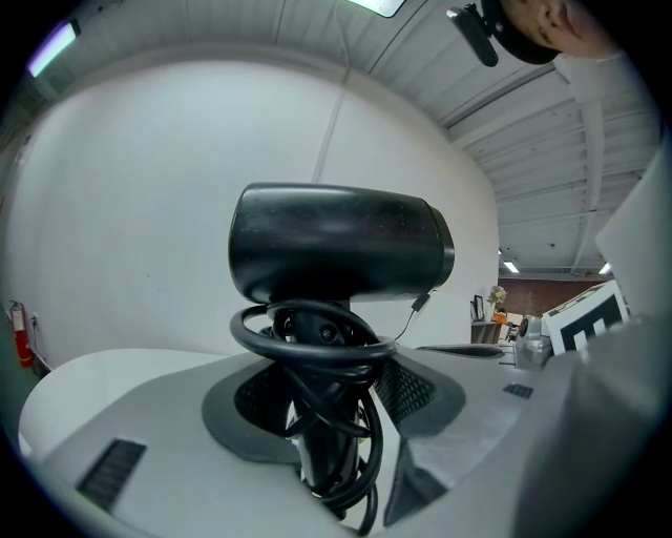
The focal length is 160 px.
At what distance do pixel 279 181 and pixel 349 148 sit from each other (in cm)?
34.9

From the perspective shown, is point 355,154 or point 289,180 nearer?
point 289,180

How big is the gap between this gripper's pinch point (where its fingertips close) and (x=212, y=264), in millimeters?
518

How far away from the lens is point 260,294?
0.310 ft

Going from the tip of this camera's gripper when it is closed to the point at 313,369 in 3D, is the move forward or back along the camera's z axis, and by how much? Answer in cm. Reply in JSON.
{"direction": "back", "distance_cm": 3.1}

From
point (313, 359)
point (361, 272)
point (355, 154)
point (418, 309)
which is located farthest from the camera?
point (355, 154)

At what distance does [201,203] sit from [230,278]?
10.88 inches

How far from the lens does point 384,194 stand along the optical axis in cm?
9.8

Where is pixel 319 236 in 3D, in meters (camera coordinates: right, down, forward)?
(-0.009, -0.017, 0.084)

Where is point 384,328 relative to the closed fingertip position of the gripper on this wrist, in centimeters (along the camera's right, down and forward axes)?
(20.9, 21.5, 55.8)

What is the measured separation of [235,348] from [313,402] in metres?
0.522

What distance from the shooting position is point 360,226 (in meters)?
0.087

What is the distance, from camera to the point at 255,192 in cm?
8.3

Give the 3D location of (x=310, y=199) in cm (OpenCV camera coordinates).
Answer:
(-1.5, -4.0, 8.6)

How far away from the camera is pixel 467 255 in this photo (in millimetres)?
951

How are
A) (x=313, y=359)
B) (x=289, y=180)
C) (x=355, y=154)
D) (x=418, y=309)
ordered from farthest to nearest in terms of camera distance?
(x=355, y=154) > (x=289, y=180) > (x=418, y=309) > (x=313, y=359)

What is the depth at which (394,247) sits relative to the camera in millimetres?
90

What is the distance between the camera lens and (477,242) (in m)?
1.022

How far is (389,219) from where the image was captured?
9.1cm

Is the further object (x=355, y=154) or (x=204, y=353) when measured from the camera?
(x=355, y=154)

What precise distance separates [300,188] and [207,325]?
0.568m

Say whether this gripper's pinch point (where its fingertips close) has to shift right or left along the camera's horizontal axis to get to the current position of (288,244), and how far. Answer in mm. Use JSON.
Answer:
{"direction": "left", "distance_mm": 34}

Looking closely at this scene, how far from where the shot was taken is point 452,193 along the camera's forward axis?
887 millimetres

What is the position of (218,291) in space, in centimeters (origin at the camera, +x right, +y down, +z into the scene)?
(-37.5, 7.4, 43.7)

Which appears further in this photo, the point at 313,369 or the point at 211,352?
the point at 211,352

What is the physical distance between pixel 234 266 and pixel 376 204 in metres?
0.093

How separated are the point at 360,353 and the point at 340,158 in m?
0.719
